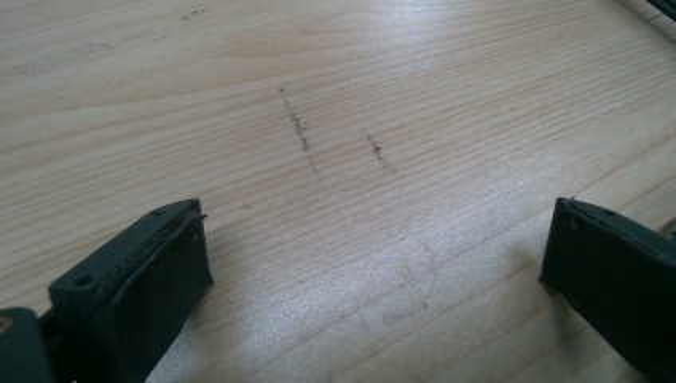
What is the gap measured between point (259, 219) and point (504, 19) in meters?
0.129

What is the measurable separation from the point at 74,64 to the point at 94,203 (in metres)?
0.066

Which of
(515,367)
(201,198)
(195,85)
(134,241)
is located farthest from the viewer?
(195,85)

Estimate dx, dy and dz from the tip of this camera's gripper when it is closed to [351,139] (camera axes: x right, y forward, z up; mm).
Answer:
(-5, 4, 25)

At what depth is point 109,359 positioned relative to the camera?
5.5cm

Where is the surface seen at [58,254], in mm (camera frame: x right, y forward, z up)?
(-82, 101, -18)

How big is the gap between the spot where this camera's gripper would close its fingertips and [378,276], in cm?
2.4

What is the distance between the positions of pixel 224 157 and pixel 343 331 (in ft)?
0.219

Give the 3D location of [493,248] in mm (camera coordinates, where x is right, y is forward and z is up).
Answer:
(45, 100, -16)

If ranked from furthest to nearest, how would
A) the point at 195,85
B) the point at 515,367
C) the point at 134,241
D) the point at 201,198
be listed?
the point at 195,85 → the point at 201,198 → the point at 515,367 → the point at 134,241

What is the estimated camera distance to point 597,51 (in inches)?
5.29

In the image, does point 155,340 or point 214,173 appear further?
point 214,173

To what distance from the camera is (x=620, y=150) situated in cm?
11.4

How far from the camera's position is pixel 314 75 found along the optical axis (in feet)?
0.427

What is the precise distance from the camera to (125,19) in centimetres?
14.6

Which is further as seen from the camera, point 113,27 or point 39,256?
point 113,27

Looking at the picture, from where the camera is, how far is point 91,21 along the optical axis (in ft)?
0.480

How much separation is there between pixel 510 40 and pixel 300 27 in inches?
3.35

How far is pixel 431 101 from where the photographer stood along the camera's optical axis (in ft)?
0.407

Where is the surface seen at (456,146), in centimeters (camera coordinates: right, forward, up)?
(4.0, 11.6, 1.5)

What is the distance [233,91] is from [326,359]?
0.314 ft

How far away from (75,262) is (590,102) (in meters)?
0.176

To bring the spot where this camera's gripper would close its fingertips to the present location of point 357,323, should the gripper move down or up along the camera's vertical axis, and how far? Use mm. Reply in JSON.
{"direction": "down", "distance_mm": 27}

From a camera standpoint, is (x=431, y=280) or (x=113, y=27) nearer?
(x=431, y=280)

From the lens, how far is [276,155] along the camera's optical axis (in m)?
0.115

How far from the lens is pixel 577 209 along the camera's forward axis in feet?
0.250

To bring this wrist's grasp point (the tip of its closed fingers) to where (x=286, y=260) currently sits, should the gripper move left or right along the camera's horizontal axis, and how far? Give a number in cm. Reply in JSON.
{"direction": "left", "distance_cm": 2.4}
